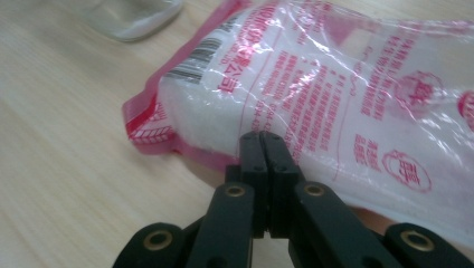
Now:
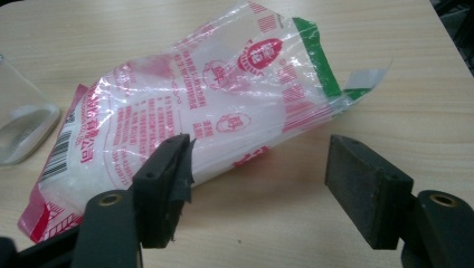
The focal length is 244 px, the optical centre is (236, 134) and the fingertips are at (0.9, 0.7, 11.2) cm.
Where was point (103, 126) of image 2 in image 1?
[257, 61]
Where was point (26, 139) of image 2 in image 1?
[143, 20]
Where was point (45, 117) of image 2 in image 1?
[167, 6]
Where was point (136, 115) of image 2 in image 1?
[300, 75]
